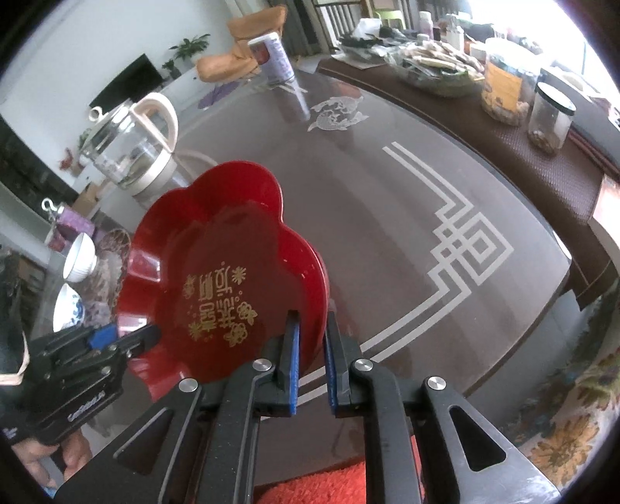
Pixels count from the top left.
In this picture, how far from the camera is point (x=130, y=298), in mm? About 161 mm
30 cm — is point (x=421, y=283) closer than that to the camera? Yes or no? Yes
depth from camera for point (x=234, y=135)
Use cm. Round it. About 37 cm
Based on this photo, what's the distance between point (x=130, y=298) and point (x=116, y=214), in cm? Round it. About 42 cm
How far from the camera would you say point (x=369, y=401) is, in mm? About 62 mm
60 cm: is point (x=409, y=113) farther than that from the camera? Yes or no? No
